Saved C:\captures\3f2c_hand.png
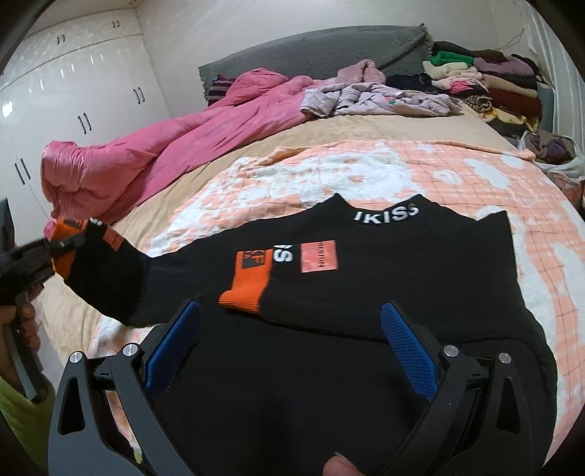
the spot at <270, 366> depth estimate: 18.1 centimetres
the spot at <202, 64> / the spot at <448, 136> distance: 245.7 centimetres
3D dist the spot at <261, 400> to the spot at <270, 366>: 3.4 centimetres
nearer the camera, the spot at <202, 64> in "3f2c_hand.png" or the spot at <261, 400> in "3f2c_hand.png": the spot at <261, 400> in "3f2c_hand.png"
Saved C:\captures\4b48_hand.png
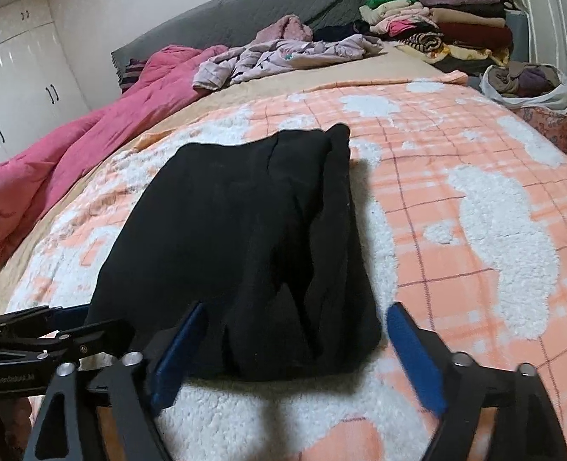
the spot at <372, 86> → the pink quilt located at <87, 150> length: 96.4 centimetres
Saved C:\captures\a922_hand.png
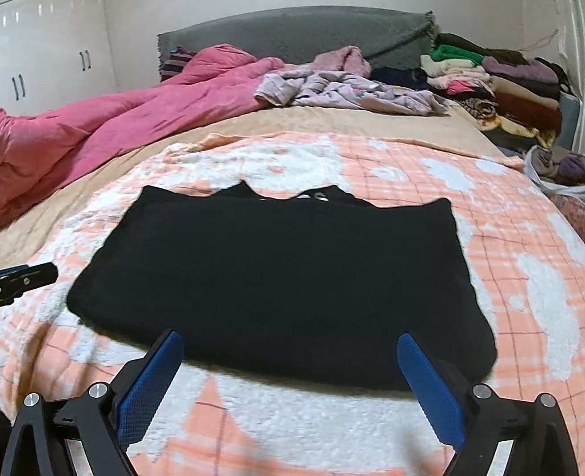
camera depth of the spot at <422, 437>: 13.5 centimetres
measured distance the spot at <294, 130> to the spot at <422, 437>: 68.3 centimetres
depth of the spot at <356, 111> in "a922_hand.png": 84.3 centimetres
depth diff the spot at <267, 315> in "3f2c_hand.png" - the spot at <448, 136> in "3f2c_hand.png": -29.2 centimetres
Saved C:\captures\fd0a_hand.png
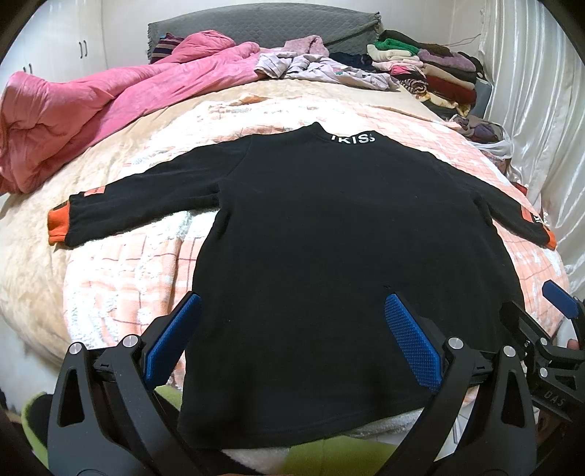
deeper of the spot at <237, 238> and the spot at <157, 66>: the spot at <157, 66>
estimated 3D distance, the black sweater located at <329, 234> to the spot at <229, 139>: 27.6 centimetres
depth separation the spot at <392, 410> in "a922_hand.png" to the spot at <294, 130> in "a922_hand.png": 51.5 centimetres
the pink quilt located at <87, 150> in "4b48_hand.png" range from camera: 74.0 centimetres
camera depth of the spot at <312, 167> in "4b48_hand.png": 17.7 centimetres
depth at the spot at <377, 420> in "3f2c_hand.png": 12.3 centimetres
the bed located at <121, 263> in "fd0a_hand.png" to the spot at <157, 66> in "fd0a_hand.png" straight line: 124.8 centimetres
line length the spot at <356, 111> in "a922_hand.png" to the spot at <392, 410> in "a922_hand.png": 89.7 centimetres
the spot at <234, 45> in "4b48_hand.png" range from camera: 153.9 centimetres
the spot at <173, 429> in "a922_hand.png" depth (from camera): 15.1 centimetres
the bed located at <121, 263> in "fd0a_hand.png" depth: 20.6 centimetres
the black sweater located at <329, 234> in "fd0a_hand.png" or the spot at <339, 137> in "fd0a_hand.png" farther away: the spot at <339, 137> in "fd0a_hand.png"
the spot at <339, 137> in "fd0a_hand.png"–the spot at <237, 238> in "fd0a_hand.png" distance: 29.3 centimetres
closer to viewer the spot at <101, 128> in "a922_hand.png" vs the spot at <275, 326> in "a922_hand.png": the spot at <275, 326> in "a922_hand.png"
